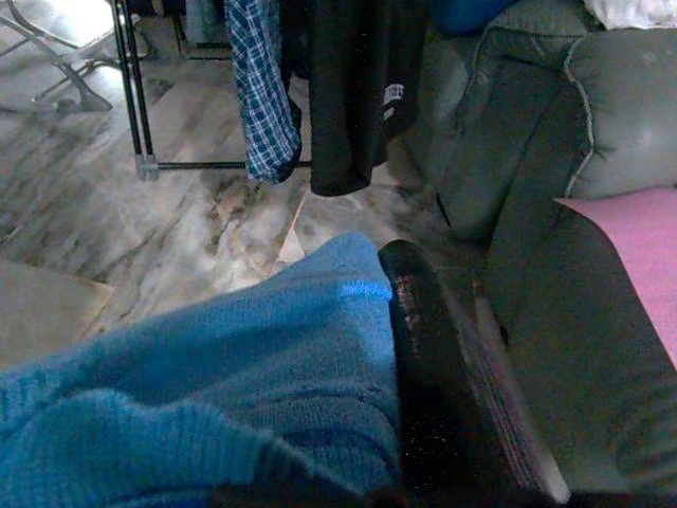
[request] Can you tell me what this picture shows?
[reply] A blue knitted fabric and a long dark object fill the foreground, with clothes hanging over a marble-patterned floor and a grey-green padded sofa on the right.
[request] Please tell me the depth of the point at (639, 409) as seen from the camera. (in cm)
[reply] 49.8 cm
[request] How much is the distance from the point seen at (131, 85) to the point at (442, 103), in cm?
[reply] 72.8 cm
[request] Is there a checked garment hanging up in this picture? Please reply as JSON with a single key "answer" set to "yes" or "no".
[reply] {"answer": "yes"}
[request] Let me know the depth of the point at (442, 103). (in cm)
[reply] 91.2 cm
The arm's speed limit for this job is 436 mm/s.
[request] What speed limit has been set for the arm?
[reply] 436 mm/s
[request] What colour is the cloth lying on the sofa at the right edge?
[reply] It is pink.
